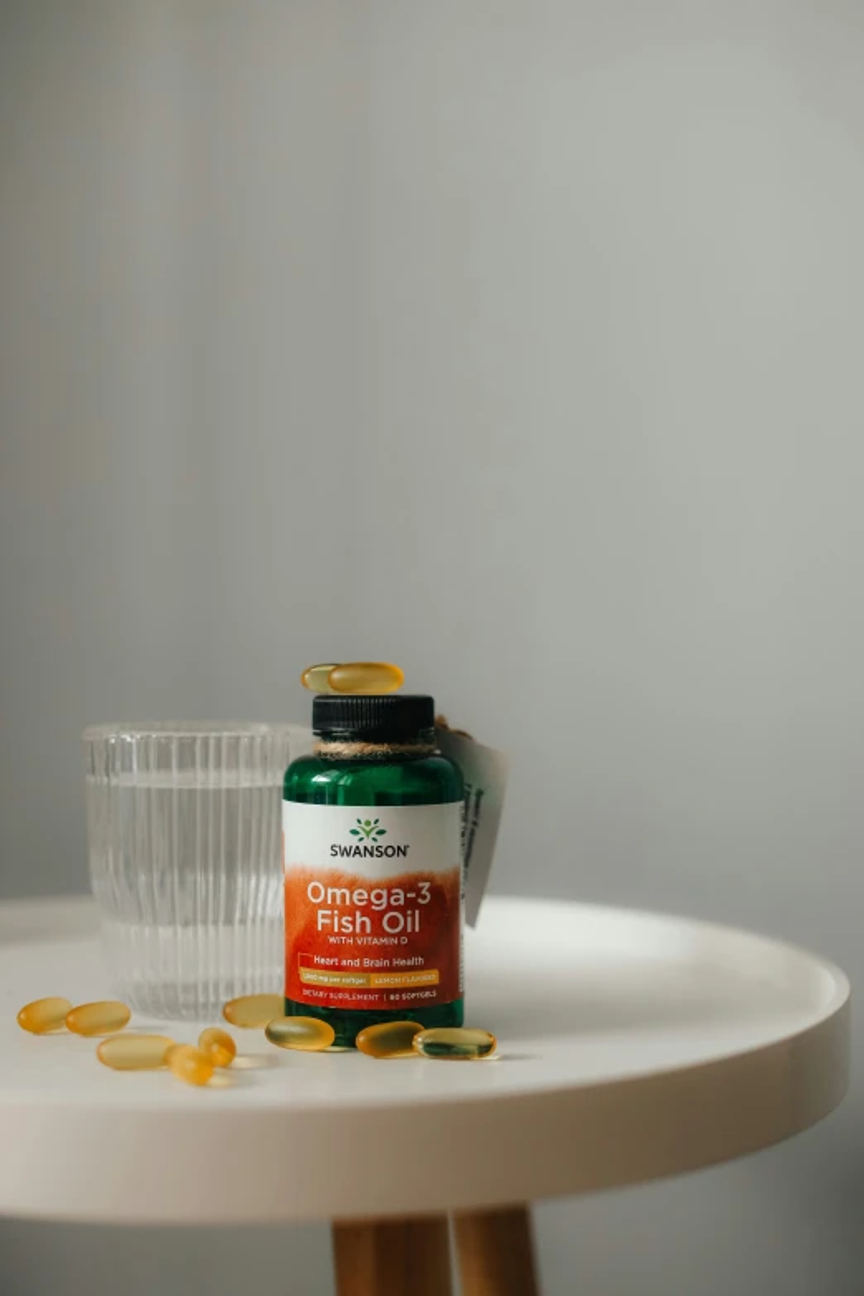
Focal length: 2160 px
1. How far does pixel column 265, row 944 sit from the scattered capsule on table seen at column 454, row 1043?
That's roughly 112 mm.
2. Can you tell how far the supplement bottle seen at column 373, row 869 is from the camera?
The depth is 664 mm.
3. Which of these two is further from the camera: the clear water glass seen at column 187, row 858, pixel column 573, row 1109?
That's the clear water glass seen at column 187, row 858.
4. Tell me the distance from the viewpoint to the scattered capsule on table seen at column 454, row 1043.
That's 651 mm.
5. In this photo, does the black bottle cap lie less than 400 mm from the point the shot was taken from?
No.
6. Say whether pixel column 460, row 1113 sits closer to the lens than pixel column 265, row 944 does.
Yes.
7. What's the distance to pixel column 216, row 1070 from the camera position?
Estimated at 645 mm.
